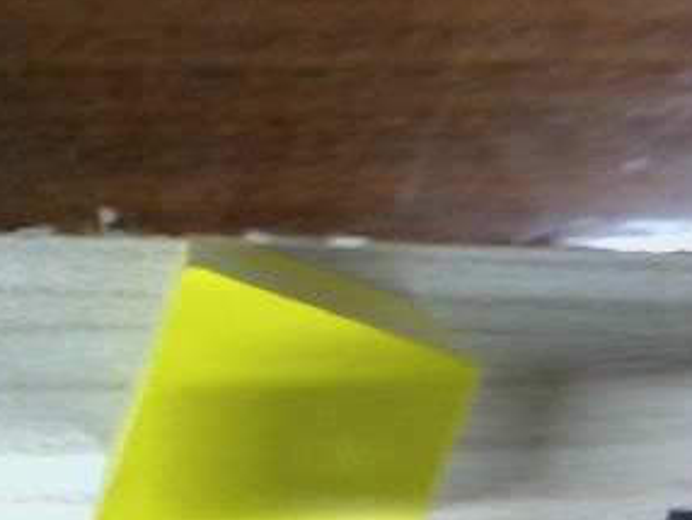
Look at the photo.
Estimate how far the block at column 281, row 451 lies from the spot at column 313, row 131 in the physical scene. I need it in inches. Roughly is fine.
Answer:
Roughly 3 in in a straight line.
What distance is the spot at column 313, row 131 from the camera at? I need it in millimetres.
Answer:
Close to 138 mm.
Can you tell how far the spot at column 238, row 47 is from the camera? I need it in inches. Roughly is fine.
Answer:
5 in from the camera.
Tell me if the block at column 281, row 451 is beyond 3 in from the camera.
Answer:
yes
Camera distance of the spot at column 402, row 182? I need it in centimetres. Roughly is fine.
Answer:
About 14 cm.
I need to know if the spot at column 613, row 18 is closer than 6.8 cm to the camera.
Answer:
no
